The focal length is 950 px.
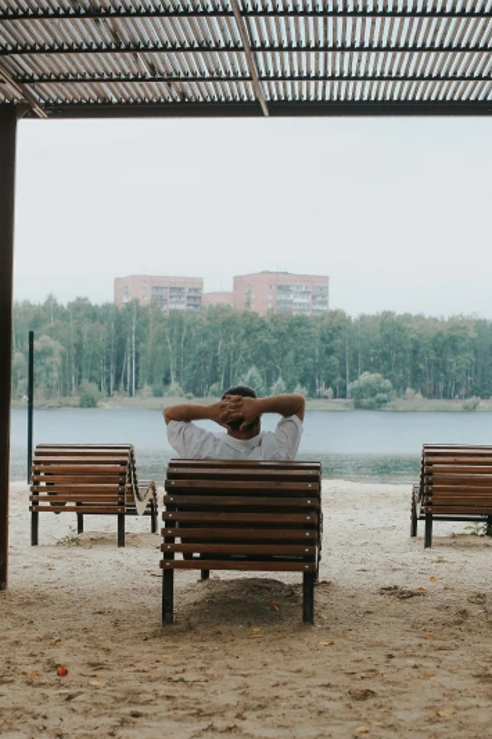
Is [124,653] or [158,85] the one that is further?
[158,85]

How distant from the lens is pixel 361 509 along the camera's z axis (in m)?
14.7

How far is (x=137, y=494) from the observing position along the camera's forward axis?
10.7 m

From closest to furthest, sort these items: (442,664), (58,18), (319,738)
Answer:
(319,738), (442,664), (58,18)

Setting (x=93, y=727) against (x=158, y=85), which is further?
(x=158, y=85)

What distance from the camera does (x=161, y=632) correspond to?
19.8 feet

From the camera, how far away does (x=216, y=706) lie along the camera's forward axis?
445cm

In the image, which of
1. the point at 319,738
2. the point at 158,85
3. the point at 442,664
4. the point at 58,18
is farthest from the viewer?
the point at 158,85

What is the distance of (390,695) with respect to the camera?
4.60 meters

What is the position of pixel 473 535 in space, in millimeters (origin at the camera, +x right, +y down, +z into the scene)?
(2710, 1984, 11217)

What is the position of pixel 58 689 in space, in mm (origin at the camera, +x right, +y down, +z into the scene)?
(-953, 1631, 4761)

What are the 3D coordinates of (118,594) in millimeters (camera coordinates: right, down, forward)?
(-1004, 1768, 7395)

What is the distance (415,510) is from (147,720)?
691 centimetres

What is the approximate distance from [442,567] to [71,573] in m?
3.39

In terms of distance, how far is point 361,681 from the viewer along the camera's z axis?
486 centimetres

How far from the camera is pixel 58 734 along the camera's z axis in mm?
4082

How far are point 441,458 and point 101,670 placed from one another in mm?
6217

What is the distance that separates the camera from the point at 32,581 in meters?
7.91

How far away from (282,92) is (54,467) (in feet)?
15.8

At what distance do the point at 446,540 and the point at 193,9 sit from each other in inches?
264

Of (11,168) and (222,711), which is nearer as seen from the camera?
(222,711)

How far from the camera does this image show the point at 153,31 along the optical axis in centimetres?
677

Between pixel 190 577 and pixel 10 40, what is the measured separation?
447cm
